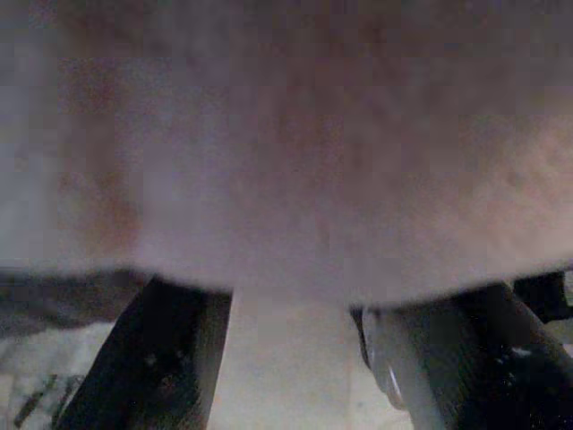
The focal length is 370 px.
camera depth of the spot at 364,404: 62.4 cm.
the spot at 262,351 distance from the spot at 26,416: 44.8 cm.
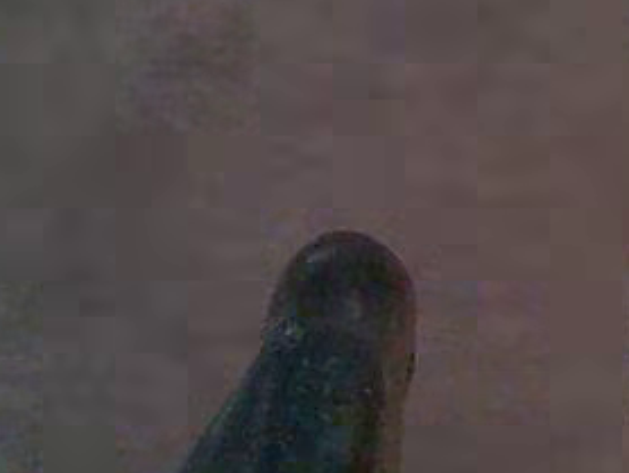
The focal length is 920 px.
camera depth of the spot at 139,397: 22.9 cm.
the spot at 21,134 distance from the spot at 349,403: 17.7 cm.
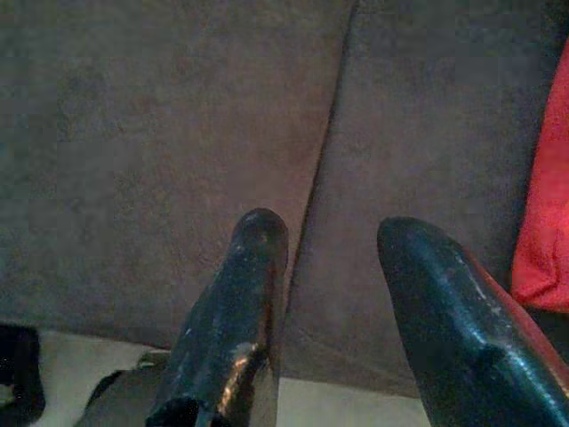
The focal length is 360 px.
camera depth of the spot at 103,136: 20.2 cm.
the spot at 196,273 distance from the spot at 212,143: 8.0 cm.
